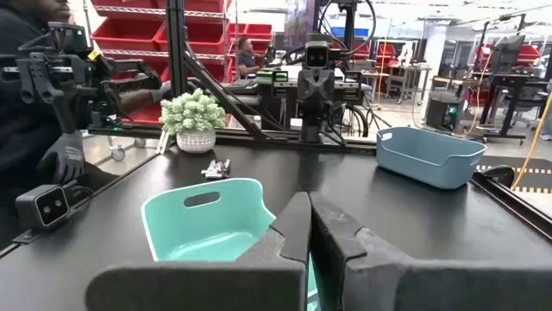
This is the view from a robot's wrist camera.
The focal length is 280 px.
Depth aside, aligning with the teal bin at pixel (x=203, y=232) needs a move of 11 centimetres to the left and 16 centimetres down.
Along the camera's viewing axis, the teal bin at pixel (x=203, y=232) is 37 centimetres out.
